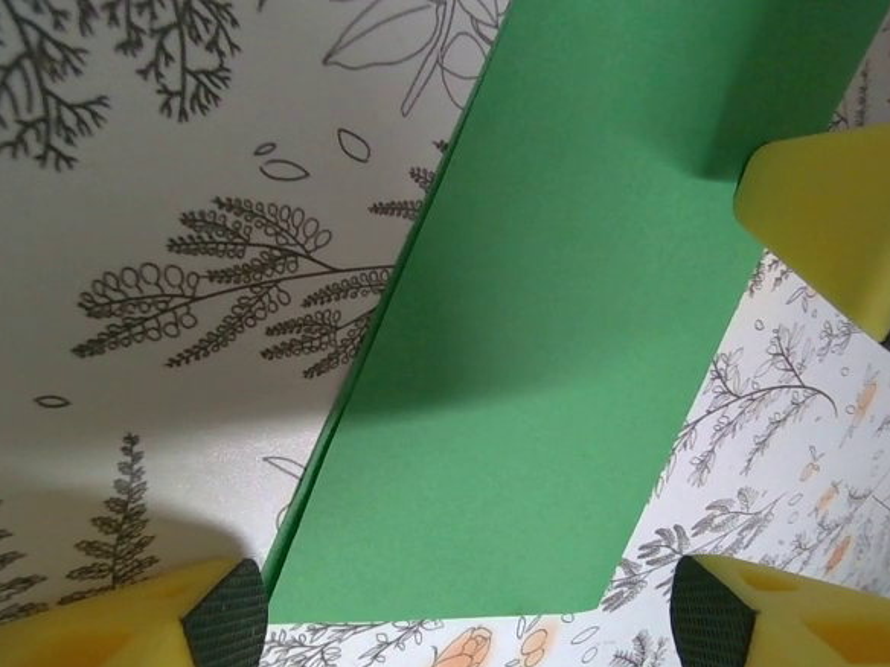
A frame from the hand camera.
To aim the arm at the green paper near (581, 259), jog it 2.1 centimetres to the right and 4.1 centimetres up.
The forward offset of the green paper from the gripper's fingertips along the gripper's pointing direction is 3.9 centimetres.
